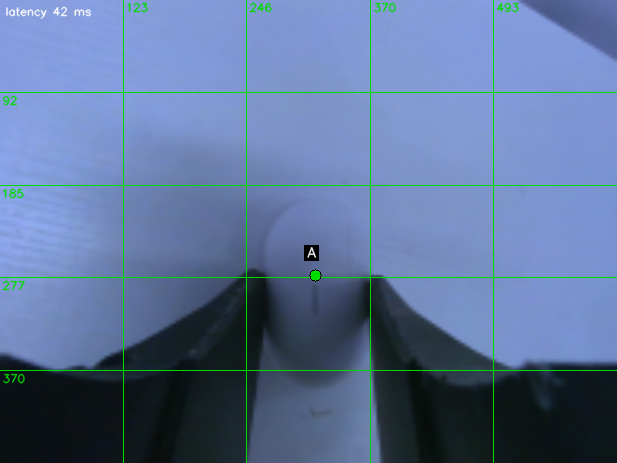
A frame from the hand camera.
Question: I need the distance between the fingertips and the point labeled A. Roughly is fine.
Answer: Approx. 1 centimeter.

